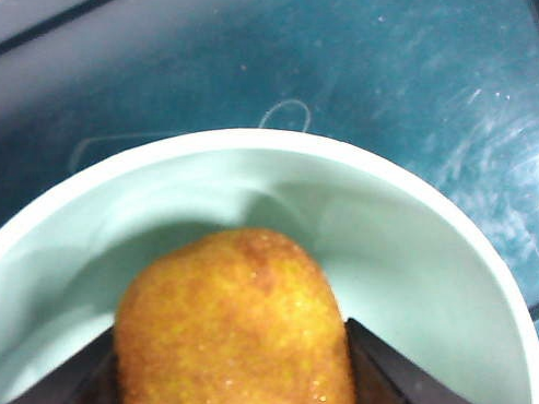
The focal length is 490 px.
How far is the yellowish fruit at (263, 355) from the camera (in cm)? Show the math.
Physical size ≈ 4.8 cm
Edges: (118, 370), (347, 347)
Apparent size = √((347 − 118)² + (370 − 347)²) = 230 px
Depth = focal length × physical size / apparent size = 490 × 4.8 / 230 = 10.2 cm
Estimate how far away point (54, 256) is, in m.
0.11
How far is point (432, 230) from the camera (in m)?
0.11
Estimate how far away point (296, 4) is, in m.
0.14
